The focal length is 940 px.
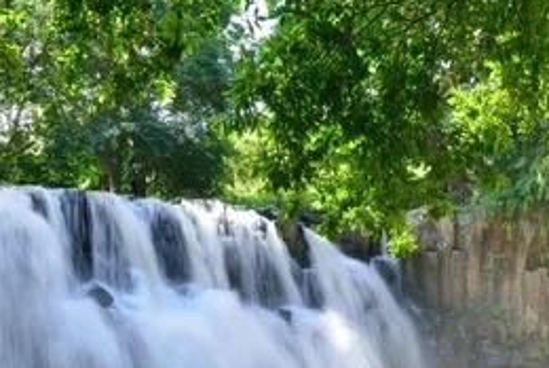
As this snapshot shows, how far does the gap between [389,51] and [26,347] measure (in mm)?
11703

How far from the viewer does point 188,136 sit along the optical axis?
28.7 meters

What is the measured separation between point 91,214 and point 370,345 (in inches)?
296

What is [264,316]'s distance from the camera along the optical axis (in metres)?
21.4

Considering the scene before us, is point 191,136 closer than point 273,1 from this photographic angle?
No

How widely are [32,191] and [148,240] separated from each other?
2808 millimetres

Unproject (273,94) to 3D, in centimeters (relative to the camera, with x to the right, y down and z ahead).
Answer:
(-1, -76, 820)

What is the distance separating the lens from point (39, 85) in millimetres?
27664

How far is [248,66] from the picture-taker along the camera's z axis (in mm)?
8204

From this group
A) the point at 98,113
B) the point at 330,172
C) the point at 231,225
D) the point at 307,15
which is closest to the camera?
the point at 307,15

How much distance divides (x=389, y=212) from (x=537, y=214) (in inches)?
638

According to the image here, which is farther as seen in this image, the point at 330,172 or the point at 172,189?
the point at 172,189

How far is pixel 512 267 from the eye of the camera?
2485 cm

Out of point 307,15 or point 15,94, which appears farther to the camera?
point 15,94

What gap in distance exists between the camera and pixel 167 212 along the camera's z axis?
21.7 m

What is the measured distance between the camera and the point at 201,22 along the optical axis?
895cm

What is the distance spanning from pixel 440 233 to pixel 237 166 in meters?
9.92

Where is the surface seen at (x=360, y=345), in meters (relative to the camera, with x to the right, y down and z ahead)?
(2.05, 3.87, 22.41)

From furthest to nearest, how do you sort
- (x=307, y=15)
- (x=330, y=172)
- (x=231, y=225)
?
(x=231, y=225) > (x=330, y=172) > (x=307, y=15)

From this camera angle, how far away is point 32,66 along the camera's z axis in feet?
85.7

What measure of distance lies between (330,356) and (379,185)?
1349 centimetres

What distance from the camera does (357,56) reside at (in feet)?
25.5

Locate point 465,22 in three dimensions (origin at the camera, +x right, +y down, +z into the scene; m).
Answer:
(1.53, -1.29, 7.83)
